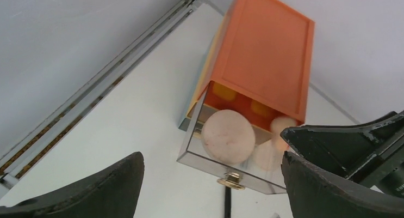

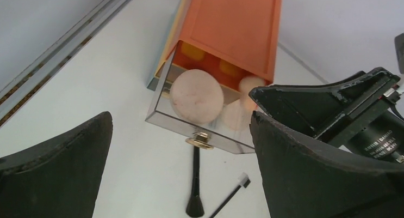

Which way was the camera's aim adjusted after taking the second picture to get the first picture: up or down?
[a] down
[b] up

[b]

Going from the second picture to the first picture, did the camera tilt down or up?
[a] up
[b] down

[a]

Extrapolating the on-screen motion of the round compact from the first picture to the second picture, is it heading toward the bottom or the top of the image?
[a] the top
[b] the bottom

[a]

